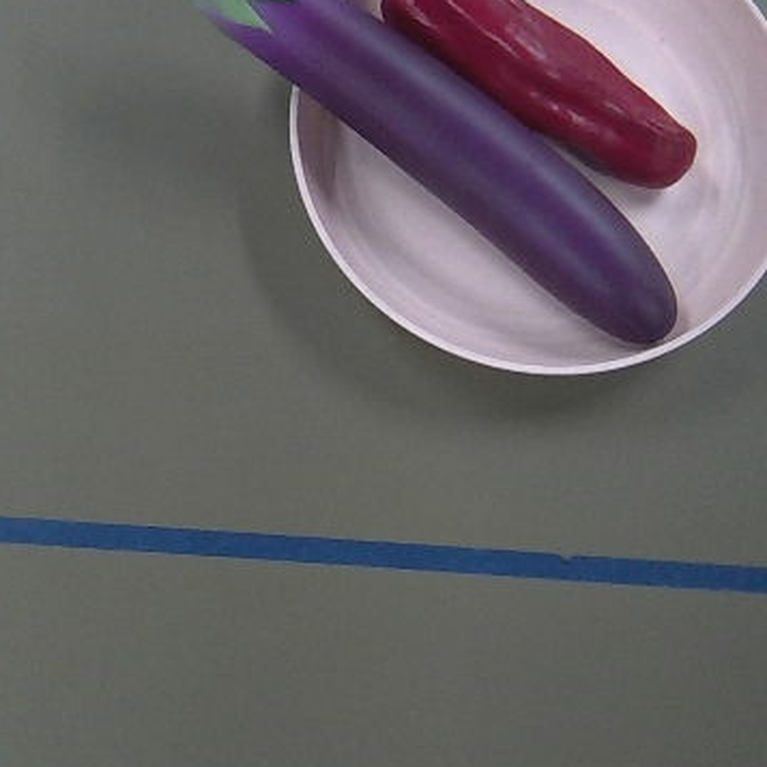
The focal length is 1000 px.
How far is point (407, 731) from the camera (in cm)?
37.5
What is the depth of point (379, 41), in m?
0.360
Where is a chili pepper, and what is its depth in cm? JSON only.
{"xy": [445, 1], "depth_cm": 37.4}
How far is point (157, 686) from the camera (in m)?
0.379
